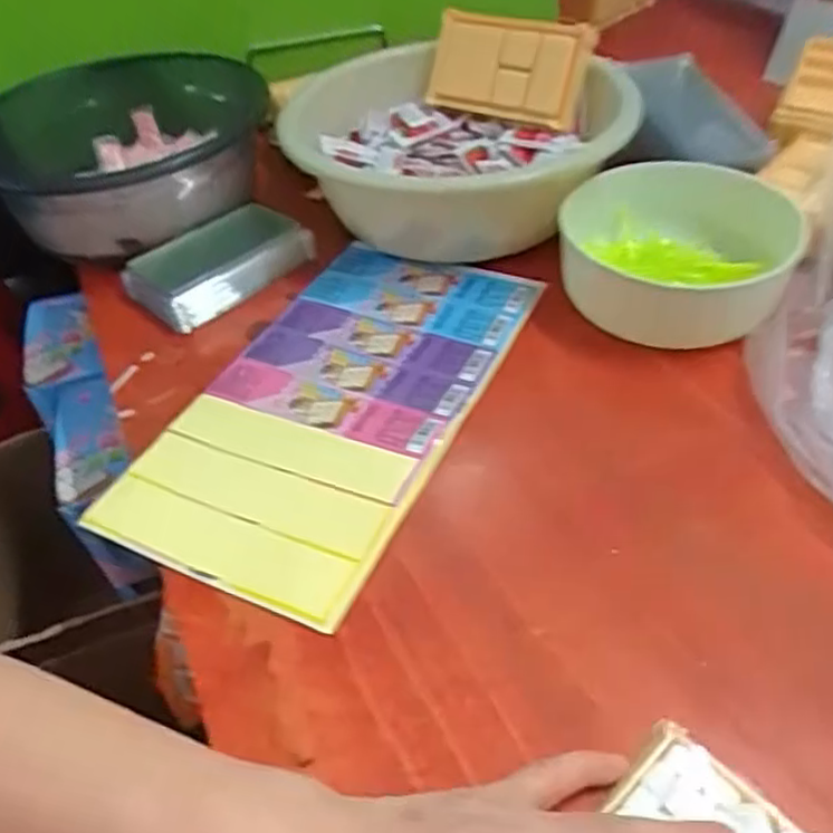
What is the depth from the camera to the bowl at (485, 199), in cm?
64.9
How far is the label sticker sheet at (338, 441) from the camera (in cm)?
52.4
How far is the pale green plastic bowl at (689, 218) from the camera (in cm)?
54.5
